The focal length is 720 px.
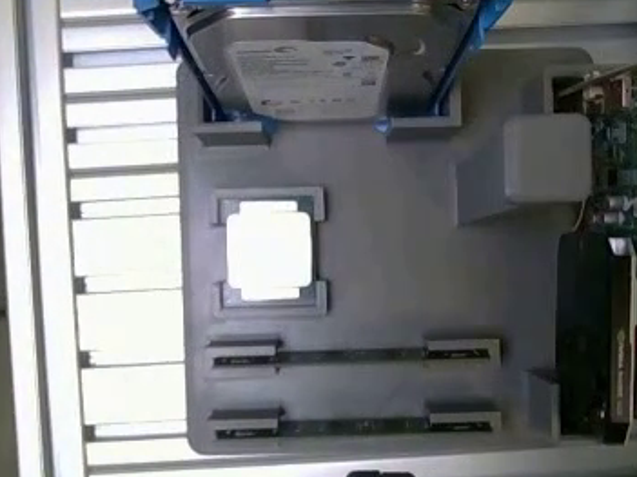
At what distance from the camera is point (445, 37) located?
252 mm

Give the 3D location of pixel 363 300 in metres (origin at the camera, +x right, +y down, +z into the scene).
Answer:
(0.023, 0.032, 0.368)

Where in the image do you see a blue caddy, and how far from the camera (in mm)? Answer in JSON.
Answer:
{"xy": [314, 58], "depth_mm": 270}

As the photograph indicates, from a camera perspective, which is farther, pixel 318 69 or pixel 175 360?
pixel 175 360

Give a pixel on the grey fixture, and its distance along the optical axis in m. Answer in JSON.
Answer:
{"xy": [365, 249], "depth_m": 0.369}

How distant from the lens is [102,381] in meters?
0.379

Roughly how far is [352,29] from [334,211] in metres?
0.140

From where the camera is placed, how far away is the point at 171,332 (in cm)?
37.8

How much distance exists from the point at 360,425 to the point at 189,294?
4.39 inches

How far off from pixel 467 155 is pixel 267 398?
163 mm

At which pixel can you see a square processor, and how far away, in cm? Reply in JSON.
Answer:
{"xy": [269, 253], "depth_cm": 35.7}

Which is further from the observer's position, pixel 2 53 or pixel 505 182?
pixel 2 53

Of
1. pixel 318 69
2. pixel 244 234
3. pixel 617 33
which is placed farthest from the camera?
pixel 617 33

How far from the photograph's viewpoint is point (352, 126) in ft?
1.220

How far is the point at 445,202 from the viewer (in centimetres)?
36.9

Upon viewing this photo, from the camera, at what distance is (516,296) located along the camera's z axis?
36.5 centimetres

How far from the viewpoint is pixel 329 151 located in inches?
14.63

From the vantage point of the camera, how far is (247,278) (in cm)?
35.7

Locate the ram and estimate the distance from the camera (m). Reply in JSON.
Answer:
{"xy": [351, 354], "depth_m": 0.367}

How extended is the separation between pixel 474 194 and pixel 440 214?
56 millimetres

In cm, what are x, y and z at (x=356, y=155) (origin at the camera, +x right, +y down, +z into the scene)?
(2.0, -4.3, 37.1)
